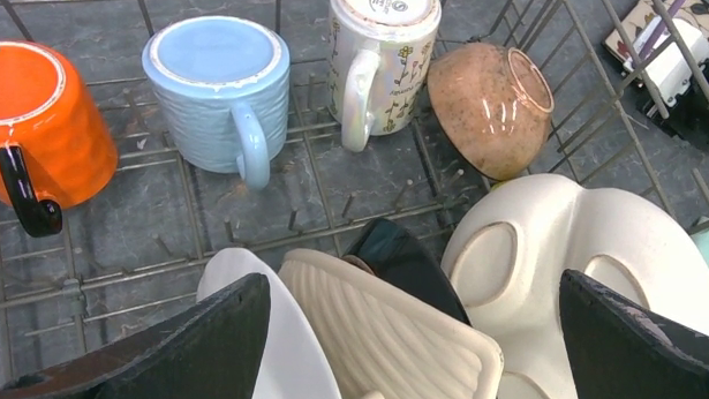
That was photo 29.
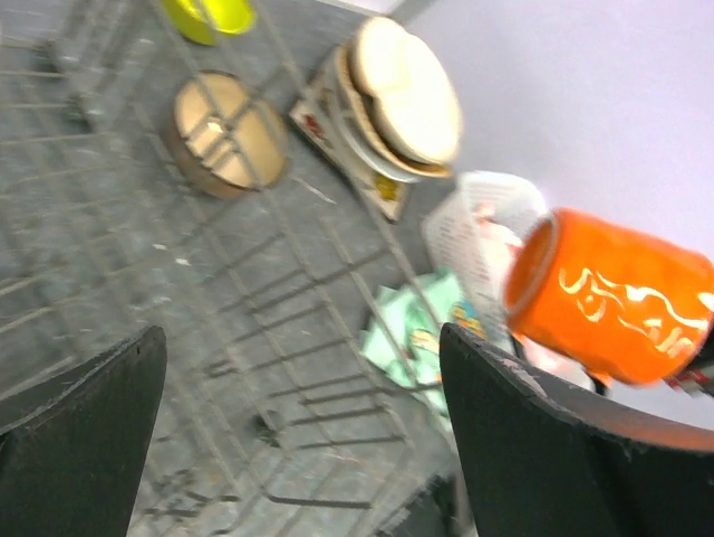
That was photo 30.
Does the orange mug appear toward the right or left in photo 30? right
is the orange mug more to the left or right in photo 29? left
